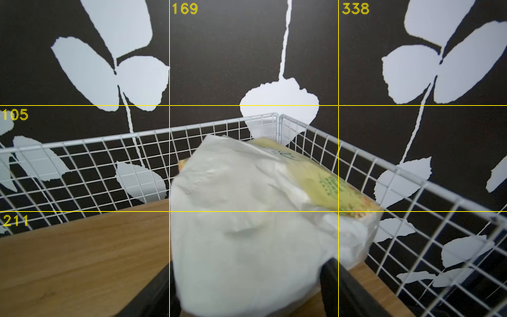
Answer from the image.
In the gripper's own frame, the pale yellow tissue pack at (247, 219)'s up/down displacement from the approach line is 2.8cm up.
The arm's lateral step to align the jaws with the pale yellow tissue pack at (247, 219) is 0.2cm left.
